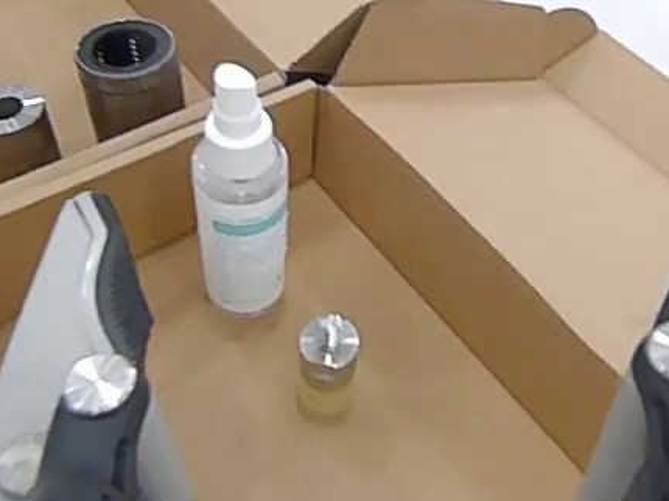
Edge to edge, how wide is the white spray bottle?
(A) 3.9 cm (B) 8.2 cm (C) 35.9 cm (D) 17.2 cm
A
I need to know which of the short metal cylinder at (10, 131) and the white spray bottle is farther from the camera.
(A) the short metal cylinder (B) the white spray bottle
A
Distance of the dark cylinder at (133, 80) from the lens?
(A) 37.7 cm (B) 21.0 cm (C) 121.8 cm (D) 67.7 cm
A
